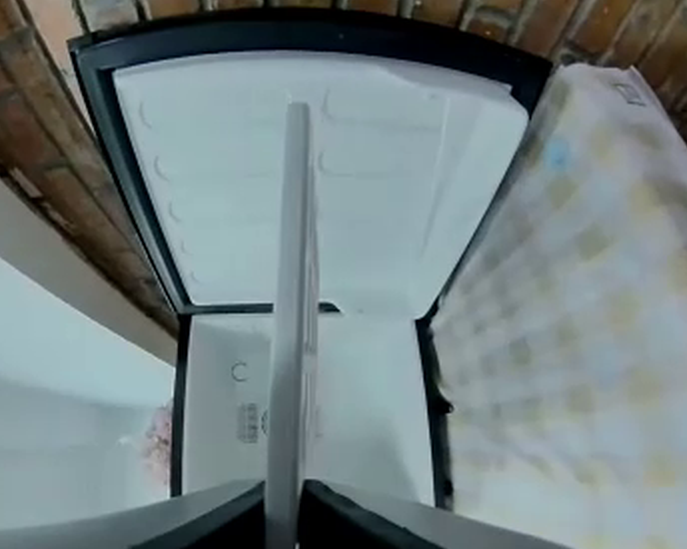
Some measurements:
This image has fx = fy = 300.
The camera is separated from the spot at 222,60 by 16.1 centimetres.
From the look of it, the spot at 484,532 is 5.8 centimetres from the camera.
Of the spot at 120,218 and the spot at 420,518, the lower depth value goes to the spot at 420,518.
The direct distance between the spot at 222,60 and the spot at 420,518 works out to 23.7 centimetres.
Along the camera's viewing axis, the spot at 20,224 is 25.4 centimetres out.
The spot at 434,538 lies at roughly 5.6 centimetres from the camera.
